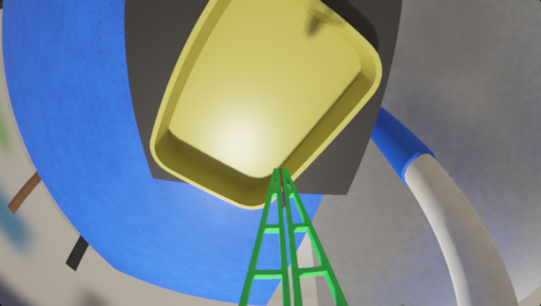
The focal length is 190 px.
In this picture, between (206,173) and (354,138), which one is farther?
(206,173)

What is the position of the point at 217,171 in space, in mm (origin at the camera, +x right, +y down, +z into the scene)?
(-93, 32, 332)

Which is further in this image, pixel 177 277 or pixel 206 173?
pixel 177 277

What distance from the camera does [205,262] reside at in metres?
0.575

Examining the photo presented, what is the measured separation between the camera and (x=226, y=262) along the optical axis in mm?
561

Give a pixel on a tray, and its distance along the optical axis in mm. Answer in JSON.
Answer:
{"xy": [260, 95], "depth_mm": 256}

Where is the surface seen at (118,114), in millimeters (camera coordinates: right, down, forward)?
(-277, -71, 271)

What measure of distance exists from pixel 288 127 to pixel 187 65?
0.545 feet

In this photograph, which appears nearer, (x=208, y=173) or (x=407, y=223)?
(x=208, y=173)

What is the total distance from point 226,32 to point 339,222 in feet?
3.531

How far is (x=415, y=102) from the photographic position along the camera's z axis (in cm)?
50.6

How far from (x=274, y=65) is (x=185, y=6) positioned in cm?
15.0

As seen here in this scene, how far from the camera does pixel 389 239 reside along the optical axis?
0.556 meters

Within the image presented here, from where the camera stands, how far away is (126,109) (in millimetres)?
267

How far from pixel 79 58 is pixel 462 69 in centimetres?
87.0

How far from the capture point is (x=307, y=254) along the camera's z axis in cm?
212.9

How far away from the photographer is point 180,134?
29.2 centimetres

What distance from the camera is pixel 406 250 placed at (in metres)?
0.455
